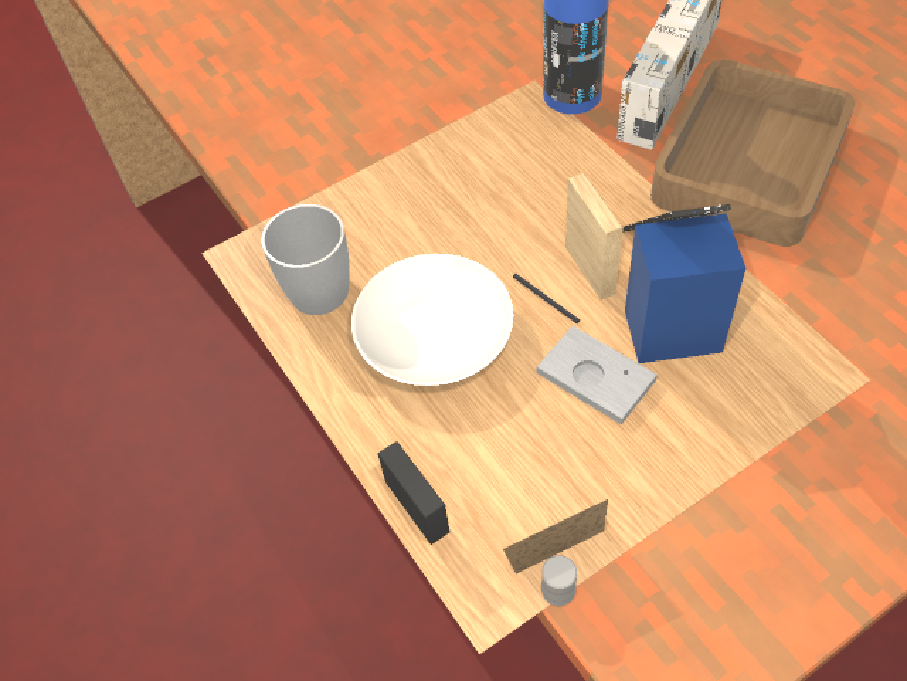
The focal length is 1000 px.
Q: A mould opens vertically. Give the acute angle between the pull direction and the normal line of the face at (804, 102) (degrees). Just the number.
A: 90
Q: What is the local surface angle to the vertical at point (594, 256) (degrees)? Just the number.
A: 0
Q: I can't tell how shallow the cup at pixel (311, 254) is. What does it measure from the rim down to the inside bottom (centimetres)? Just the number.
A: 8.0
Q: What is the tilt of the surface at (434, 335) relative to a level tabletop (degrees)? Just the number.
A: 0
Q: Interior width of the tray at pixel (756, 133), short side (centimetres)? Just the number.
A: 13.6
